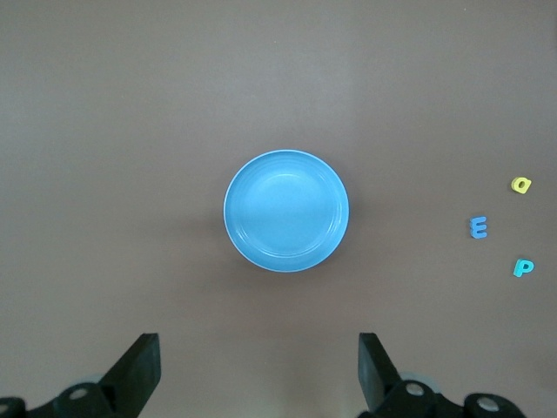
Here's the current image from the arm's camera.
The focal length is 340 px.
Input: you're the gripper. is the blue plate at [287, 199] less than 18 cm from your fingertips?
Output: Nope
